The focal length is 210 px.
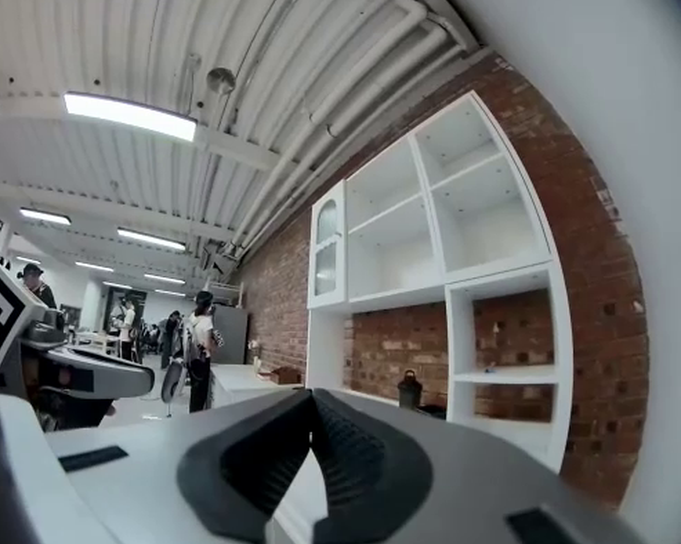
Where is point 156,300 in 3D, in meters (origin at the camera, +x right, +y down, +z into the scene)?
(-3.782, 0.536, 3.310)

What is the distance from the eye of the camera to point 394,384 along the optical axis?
920 millimetres

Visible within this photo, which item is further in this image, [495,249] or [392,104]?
[392,104]

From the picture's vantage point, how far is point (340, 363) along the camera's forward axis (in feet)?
3.59

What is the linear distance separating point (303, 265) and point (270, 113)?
142.0cm

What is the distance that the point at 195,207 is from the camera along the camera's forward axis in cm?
261.3

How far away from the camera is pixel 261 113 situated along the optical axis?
5.062 ft

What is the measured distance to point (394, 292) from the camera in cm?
69.8

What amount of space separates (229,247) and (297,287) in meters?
1.98

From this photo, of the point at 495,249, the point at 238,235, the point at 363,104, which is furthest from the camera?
the point at 238,235

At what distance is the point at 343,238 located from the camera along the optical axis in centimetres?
95.1

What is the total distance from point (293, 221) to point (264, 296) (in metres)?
1.00

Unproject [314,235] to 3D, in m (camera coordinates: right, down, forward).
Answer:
(-0.146, -0.209, 1.169)

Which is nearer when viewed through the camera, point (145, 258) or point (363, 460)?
point (363, 460)

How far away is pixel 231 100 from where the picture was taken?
4.353 feet

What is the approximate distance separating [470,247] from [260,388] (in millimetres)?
1467

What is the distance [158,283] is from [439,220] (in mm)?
5125

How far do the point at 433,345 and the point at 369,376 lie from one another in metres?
0.40

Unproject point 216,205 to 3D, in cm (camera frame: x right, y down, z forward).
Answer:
(-178.4, -101.6, 266.3)

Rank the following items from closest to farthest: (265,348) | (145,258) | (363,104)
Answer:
(363,104), (265,348), (145,258)

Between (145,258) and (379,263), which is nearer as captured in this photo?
(379,263)

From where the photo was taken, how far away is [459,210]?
2.463ft

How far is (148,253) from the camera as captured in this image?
10.591 ft
